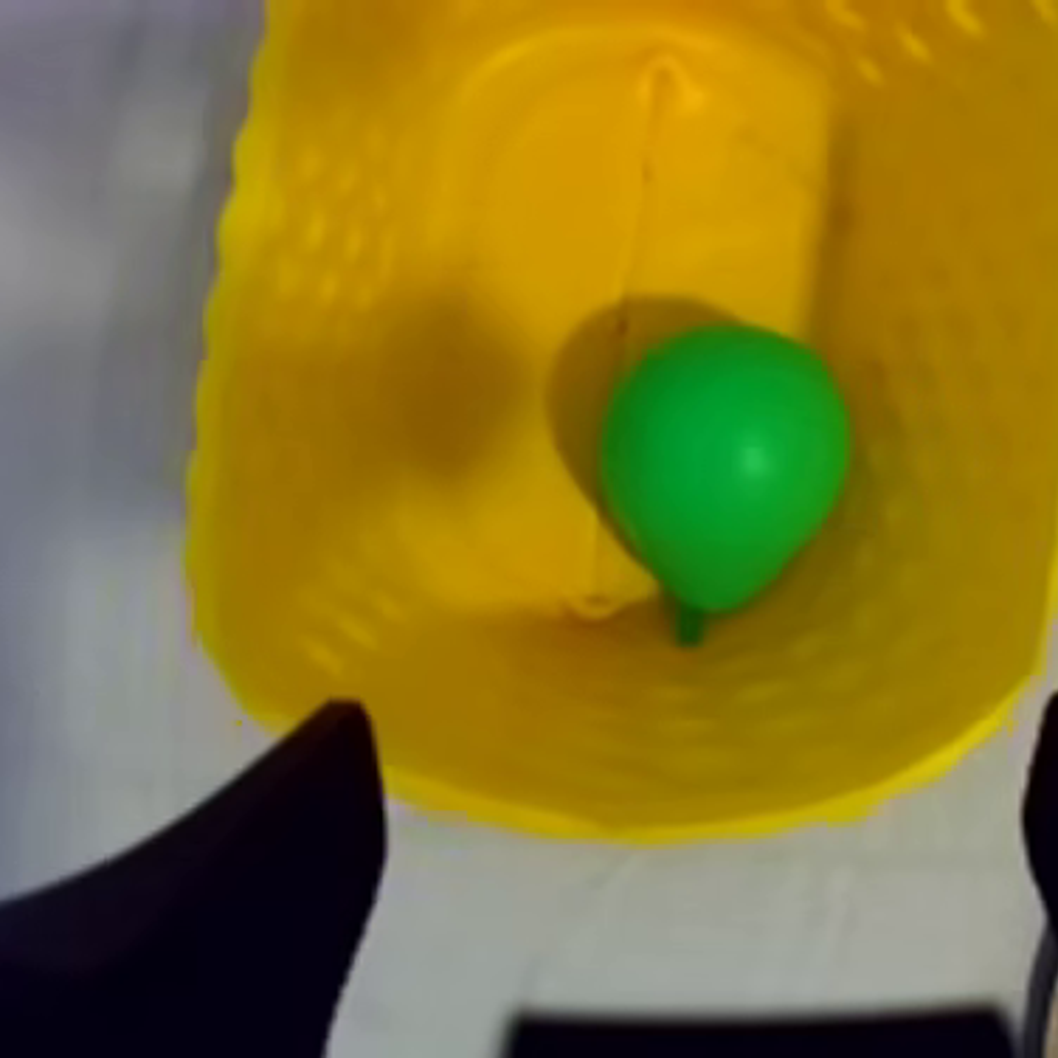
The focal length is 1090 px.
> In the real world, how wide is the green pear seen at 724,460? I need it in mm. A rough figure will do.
approx. 68 mm
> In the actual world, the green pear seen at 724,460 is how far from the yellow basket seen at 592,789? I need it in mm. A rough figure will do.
approx. 87 mm
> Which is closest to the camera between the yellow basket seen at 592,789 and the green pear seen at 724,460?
the yellow basket
